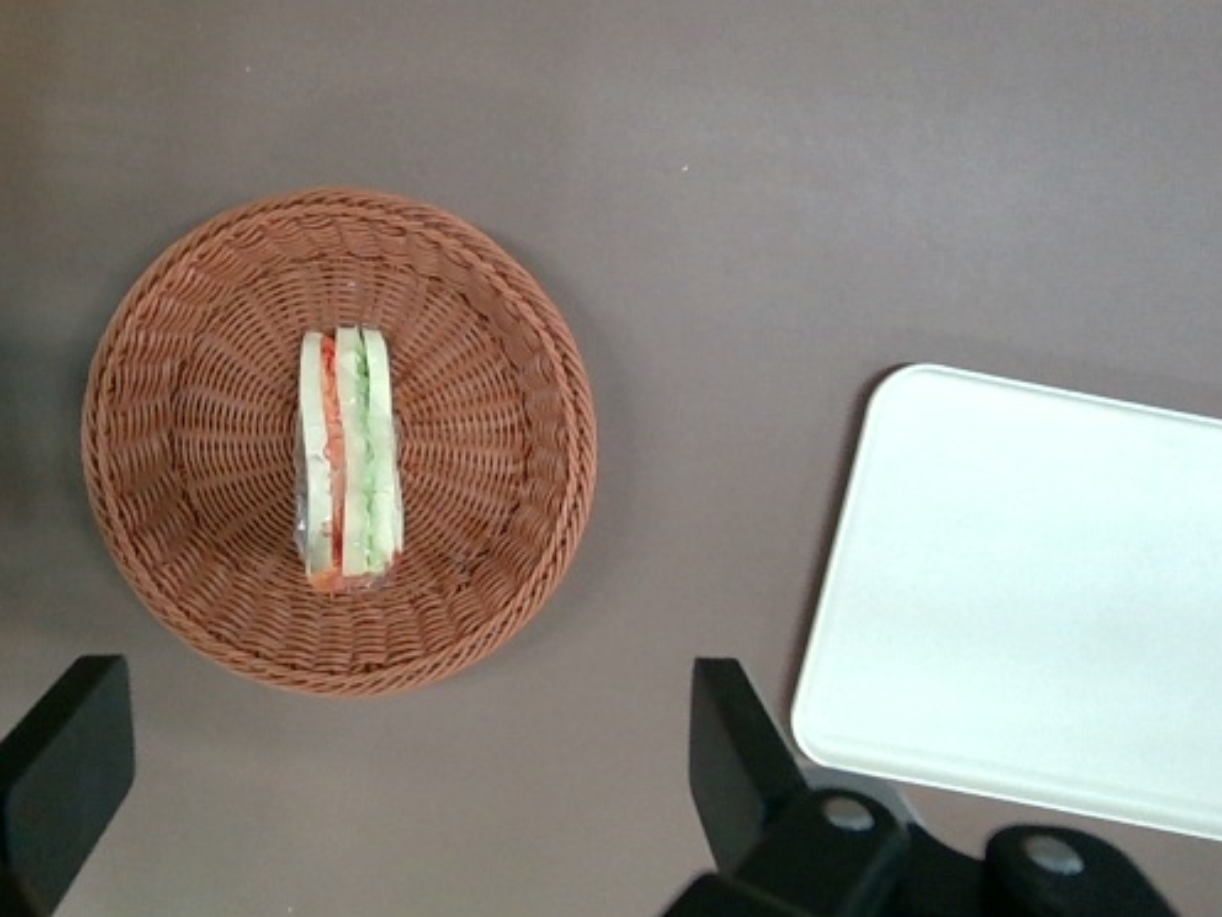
If the camera turned away from the basket near (188, 427) by mistake, from which edge of the view would the basket near (188, 427) leave, left or right?
A) right
B) left

B) left

With the camera held level facing north, which way from centre lies the basket near (188, 427), east or west?
A) west
B) east

A) west

